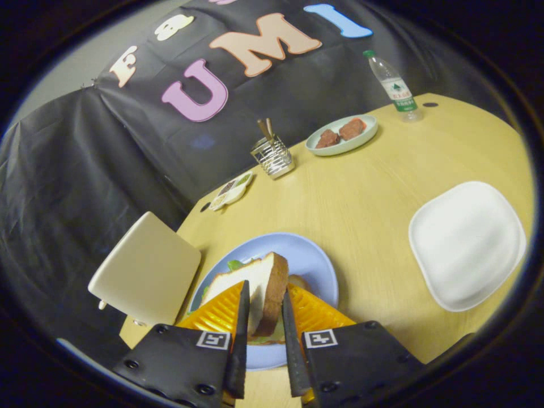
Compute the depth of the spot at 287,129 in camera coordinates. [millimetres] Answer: 735
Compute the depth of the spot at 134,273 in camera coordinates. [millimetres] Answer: 216
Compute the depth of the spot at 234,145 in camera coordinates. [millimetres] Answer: 814
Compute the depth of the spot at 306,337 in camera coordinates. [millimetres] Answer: 60
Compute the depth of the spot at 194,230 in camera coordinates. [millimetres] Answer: 552
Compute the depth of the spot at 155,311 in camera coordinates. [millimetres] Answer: 215
